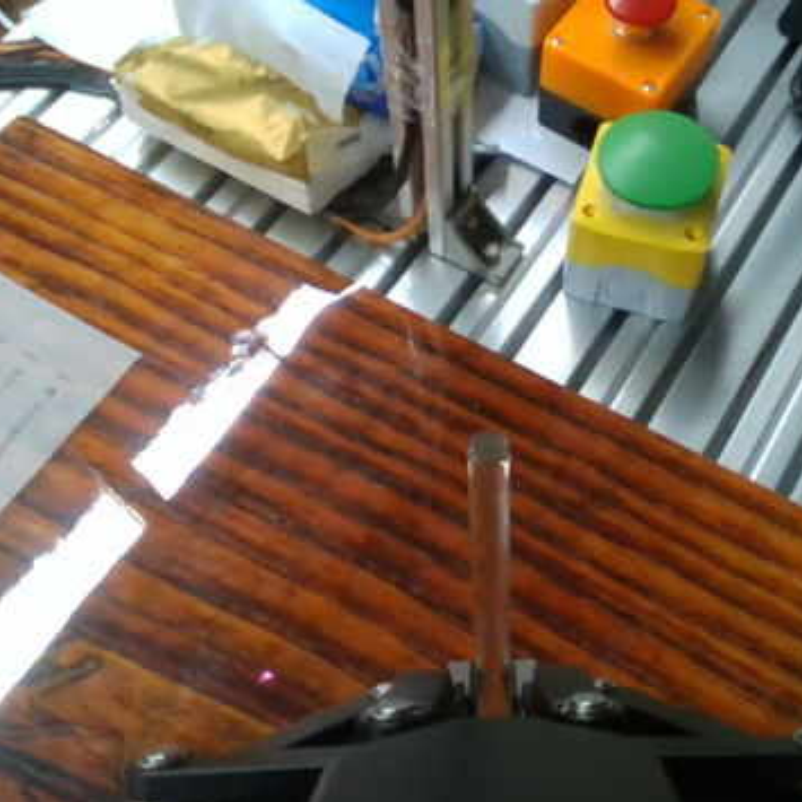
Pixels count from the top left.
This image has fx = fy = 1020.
Hey, how wide's the green push button?
5.9 centimeters
